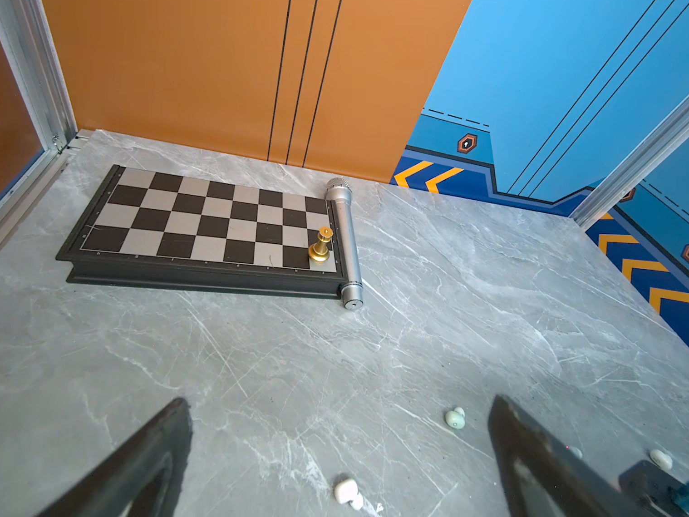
How far does the chessboard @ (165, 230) sit to either side of the jaws?
For the chessboard: 20.8cm to the left.

Looking down the gripper's axis, how far ahead of the tips is the chessboard?
Around 27.7cm to go.

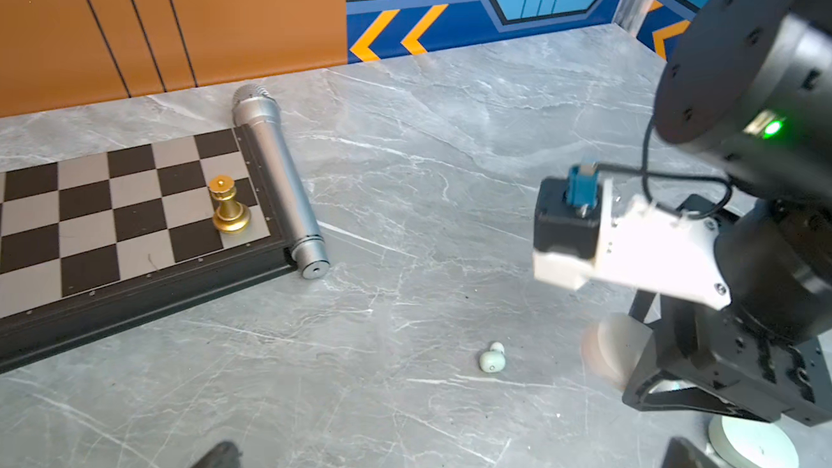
How far does the chessboard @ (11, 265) sit to either side of the jaws?
For the chessboard: 31.9cm to the left.

Looking down the gripper's axis, how far ahead of the tips is the chessboard?
Around 20.8cm to go.

